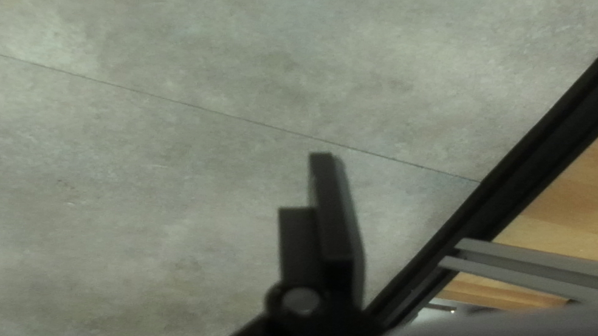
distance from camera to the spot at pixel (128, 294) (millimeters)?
415
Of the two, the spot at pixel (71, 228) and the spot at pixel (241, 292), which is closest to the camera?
spot at pixel (71, 228)
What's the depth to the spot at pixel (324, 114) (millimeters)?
330
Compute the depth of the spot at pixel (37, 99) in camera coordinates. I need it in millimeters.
300
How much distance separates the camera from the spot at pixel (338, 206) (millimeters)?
126
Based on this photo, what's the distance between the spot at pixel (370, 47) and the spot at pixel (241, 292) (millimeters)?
199
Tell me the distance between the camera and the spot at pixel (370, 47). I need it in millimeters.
305
